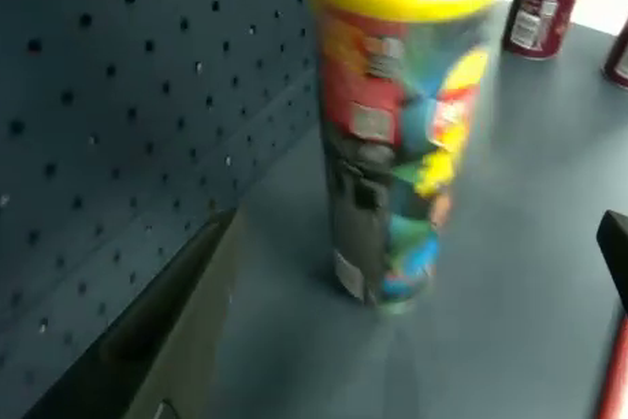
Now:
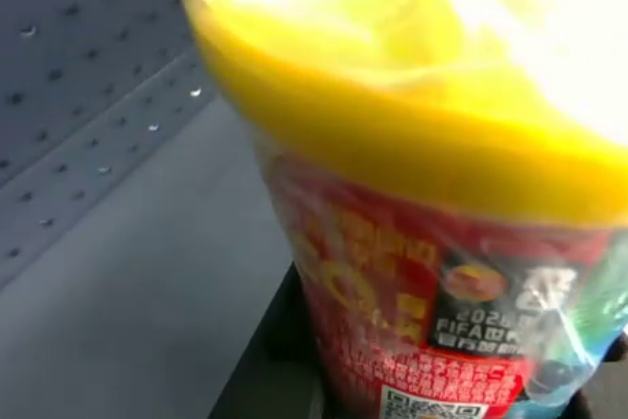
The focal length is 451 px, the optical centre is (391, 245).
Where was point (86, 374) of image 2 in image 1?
[274, 303]
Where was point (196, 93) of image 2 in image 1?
hidden
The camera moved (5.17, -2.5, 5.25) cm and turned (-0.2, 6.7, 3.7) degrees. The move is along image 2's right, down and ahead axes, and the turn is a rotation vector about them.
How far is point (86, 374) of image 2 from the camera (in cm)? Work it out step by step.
Match in image 1: (274, 303)
Lens distortion: small
With the camera's turn undone = (274, 303) rotated by (0.2, -6.7, -3.7) degrees = (220, 313)
Shift in x = 220 - 86 = 134 px
Pixels from centre = 220 - 391 = -171 px
Depth = (focal length * move right - pixels from centre * move ahead) / shift = (451 * 5.17 - (-171) * 5.25) / 134 = (2331.67 - (-897.75)) / 134 = 3229.42 / 134 = 24.1 cm
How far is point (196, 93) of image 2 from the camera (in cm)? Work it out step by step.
Match in image 1: hidden, so can't triangulate
Depth by eye ≈ 36.7 cm
